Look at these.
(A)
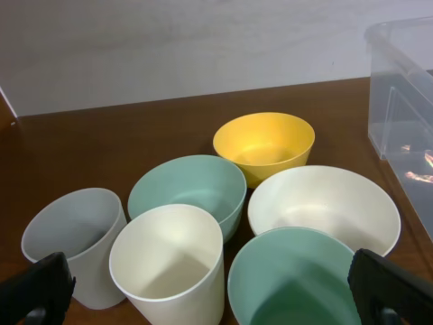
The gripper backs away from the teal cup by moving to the left.
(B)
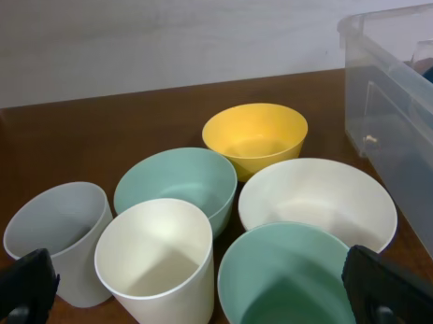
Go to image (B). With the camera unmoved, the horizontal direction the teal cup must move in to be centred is left.
